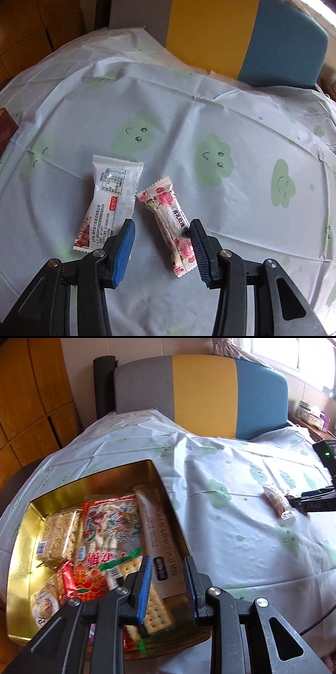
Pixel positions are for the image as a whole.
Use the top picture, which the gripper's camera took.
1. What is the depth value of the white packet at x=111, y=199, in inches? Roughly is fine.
5 in
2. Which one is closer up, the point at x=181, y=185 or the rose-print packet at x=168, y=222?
the rose-print packet at x=168, y=222
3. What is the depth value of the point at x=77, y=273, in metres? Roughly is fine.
0.06 m
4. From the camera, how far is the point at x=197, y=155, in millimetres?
168 mm
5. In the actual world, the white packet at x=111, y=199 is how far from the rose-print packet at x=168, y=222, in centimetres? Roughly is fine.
5 cm
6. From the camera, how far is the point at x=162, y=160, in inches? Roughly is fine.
6 in
